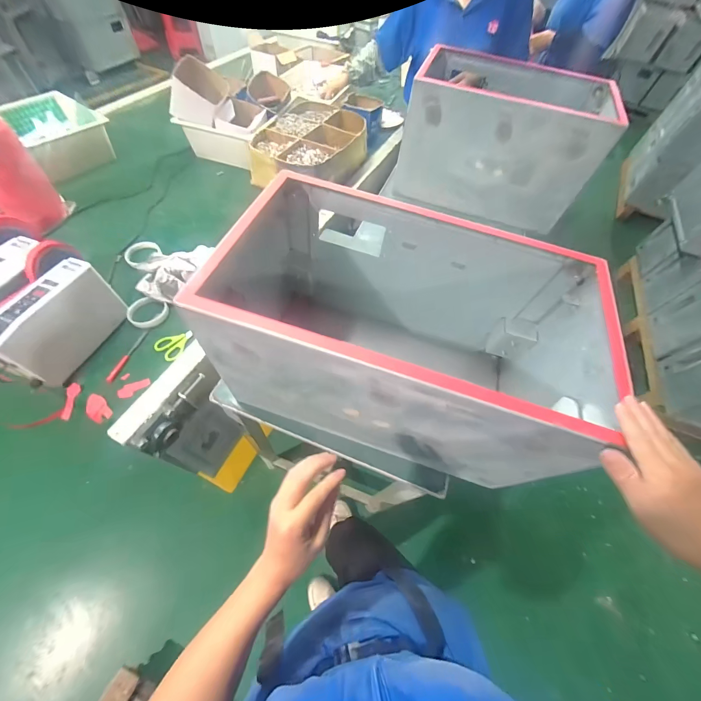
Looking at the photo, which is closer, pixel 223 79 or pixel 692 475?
pixel 692 475

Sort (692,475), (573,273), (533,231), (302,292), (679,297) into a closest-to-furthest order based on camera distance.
(692,475), (573,273), (302,292), (533,231), (679,297)

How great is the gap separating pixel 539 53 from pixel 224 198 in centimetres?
166.4

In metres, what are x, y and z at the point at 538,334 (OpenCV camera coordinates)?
(0.363, -0.031, 0.577)

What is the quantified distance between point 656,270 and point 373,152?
1.680 meters

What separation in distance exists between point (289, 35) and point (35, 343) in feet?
6.170

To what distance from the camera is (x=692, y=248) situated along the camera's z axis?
1.415 metres

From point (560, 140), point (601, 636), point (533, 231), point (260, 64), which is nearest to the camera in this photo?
point (560, 140)

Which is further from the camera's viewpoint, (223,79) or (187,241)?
(223,79)

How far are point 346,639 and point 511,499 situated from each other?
1189 mm

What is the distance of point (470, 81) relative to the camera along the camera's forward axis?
0.985 metres

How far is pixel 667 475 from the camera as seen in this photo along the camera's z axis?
26.0cm

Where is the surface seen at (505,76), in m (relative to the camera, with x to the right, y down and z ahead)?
(0.513, -0.908, 0.989)

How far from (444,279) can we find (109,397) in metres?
0.706

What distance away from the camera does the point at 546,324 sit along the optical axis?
0.562 metres

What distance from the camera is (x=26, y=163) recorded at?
73.7cm

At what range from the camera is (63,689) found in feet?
2.968

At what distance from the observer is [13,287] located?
0.550m

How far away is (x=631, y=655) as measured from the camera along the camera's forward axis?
3.328ft

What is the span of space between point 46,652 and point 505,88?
233.9 cm

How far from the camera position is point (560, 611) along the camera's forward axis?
1117 mm

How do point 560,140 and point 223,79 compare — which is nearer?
point 560,140

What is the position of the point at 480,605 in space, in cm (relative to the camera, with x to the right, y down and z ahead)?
(51.3, 100.5, 117.9)
